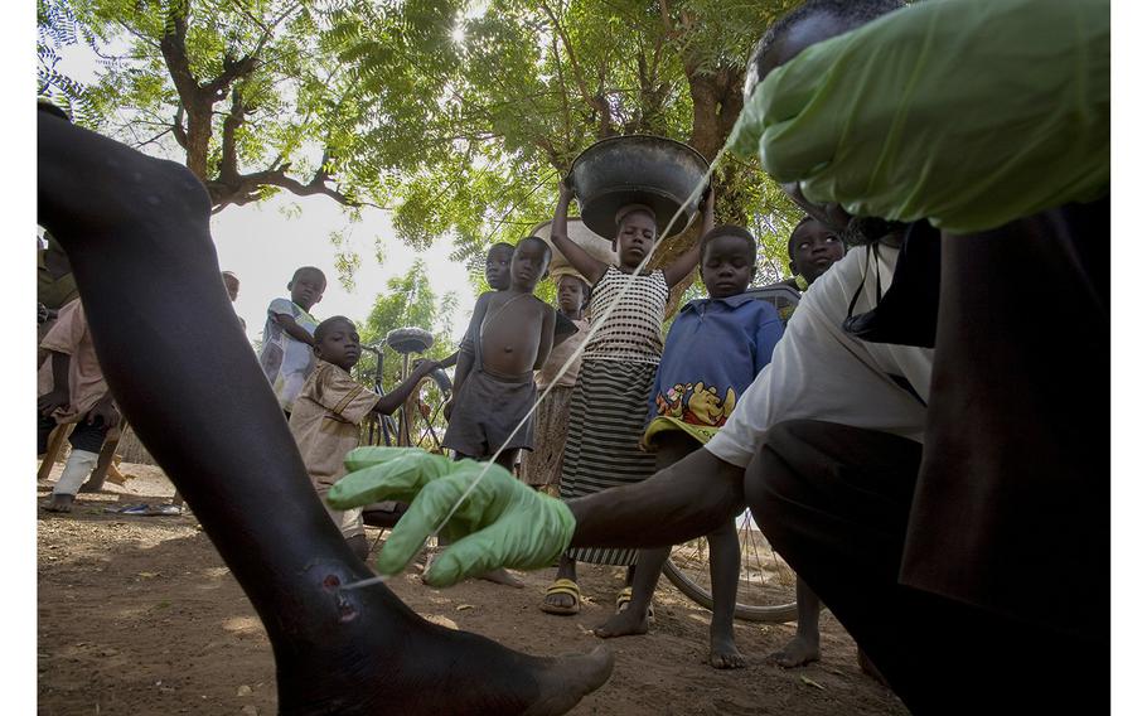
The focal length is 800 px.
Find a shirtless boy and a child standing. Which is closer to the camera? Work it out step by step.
Shirtless boy: at (503, 367), depth ≈ 247.4 cm
Child standing: at (807, 270), depth ≈ 208.0 cm
Depths: 208.0 < 247.4
Closer to the camera: child standing
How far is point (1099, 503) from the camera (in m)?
0.752
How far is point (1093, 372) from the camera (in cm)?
75.9
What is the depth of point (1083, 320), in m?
0.762
